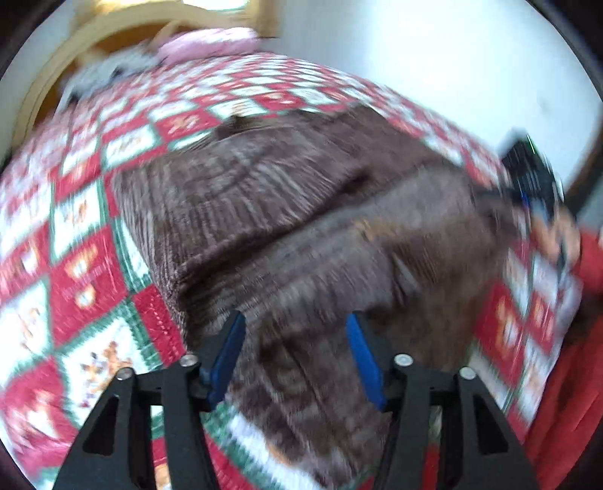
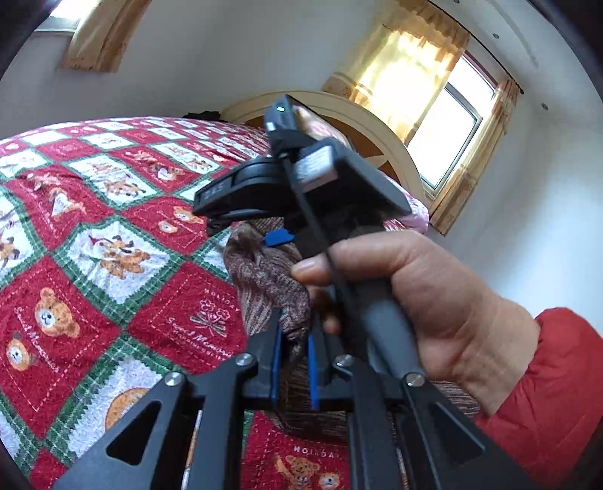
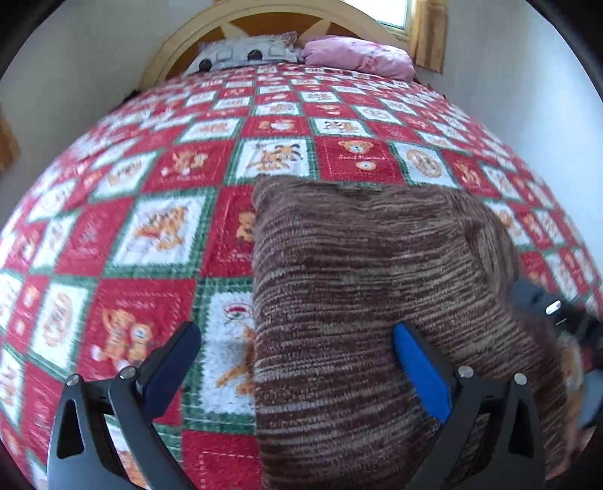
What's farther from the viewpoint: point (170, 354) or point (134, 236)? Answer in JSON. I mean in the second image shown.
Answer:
{"estimate": "point (134, 236)"}
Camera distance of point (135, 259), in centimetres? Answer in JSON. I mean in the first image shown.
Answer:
{"estimate_cm": 15.5}
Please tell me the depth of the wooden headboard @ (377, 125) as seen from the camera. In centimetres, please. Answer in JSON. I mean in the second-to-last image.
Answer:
{"estimate_cm": 143.3}
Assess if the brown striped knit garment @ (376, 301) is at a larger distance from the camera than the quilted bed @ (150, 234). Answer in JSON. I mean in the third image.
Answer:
{"estimate": false}
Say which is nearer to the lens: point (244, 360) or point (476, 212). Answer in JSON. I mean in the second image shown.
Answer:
{"estimate": "point (244, 360)"}
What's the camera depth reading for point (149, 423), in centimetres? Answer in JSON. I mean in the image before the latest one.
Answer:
{"estimate_cm": 4.5}
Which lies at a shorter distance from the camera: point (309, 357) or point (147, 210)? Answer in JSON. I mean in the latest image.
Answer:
{"estimate": "point (309, 357)"}
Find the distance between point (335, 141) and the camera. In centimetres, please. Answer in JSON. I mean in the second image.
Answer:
{"estimate_cm": 9.7}
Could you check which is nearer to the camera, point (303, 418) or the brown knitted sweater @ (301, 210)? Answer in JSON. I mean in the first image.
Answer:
{"estimate": "point (303, 418)"}
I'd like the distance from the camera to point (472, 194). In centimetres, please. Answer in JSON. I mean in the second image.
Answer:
{"estimate_cm": 160.0}
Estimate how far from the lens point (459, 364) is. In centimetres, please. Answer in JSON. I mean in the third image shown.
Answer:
{"estimate_cm": 9.2}
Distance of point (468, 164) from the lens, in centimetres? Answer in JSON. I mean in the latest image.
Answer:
{"estimate_cm": 26.6}
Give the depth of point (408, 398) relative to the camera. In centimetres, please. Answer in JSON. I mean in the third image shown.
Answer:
{"estimate_cm": 8.4}
